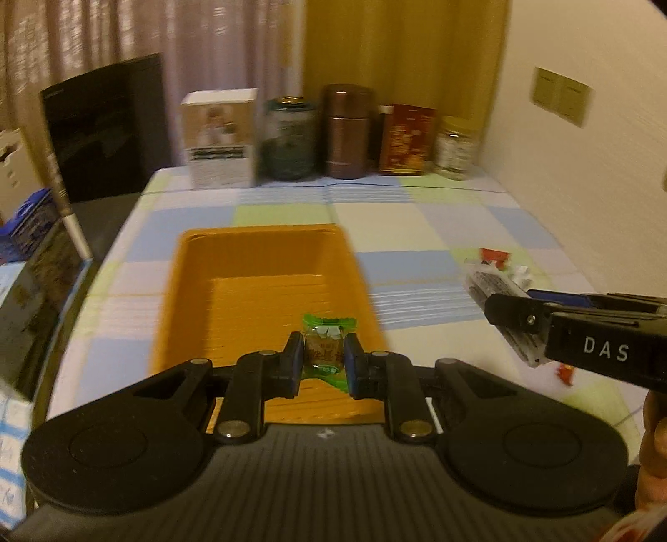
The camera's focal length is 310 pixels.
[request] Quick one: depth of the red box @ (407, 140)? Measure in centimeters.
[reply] 63.3
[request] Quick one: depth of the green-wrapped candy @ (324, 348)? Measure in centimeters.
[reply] 14.9
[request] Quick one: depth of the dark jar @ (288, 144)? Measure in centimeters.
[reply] 59.0
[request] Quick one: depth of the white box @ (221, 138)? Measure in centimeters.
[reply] 53.2
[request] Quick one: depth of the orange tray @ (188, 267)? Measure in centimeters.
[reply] 34.7
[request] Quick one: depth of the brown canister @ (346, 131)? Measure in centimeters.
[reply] 60.0
